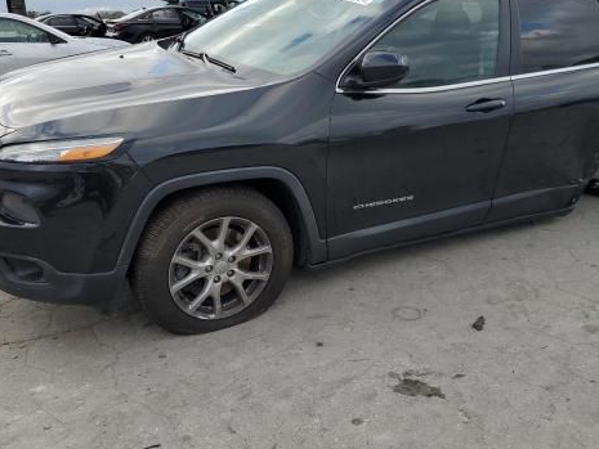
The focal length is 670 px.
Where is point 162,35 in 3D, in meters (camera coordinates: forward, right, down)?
(18.94, -3.85, -5.35)

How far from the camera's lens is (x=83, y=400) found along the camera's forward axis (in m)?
2.90

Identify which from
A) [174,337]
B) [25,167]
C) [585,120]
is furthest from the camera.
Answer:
[585,120]

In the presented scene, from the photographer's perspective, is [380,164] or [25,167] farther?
[380,164]

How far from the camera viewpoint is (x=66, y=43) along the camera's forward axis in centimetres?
1012

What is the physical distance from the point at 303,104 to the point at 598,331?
1.90 m

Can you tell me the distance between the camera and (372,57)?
3.34 metres

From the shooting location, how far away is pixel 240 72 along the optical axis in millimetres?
3543

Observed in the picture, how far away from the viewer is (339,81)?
3371 millimetres

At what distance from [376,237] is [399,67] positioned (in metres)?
0.95

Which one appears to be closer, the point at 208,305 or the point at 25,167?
the point at 25,167

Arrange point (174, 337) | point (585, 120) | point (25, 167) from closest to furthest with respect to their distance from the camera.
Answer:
1. point (25, 167)
2. point (174, 337)
3. point (585, 120)

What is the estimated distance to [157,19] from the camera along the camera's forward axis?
19013 millimetres

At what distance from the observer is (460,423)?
8.99 feet

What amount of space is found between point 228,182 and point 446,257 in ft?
5.64

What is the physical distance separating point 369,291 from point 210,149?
133cm

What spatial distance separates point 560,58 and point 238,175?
90.9 inches

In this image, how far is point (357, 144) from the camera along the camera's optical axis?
3.45m

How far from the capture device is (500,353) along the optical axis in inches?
128

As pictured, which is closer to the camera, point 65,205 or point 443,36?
point 65,205

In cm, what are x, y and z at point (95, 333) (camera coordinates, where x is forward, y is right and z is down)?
(343, -103, 55)

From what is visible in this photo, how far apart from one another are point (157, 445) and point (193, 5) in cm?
1967

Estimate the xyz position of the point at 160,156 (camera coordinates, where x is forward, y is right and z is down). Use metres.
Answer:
(2.96, -0.61, -0.30)
